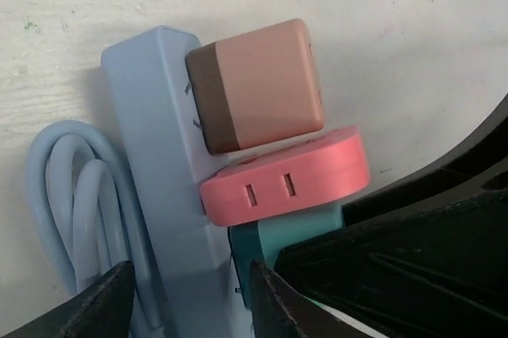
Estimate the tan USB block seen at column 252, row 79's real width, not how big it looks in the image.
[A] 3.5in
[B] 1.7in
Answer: B
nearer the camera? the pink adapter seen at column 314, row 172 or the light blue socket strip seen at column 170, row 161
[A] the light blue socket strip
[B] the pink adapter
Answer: B
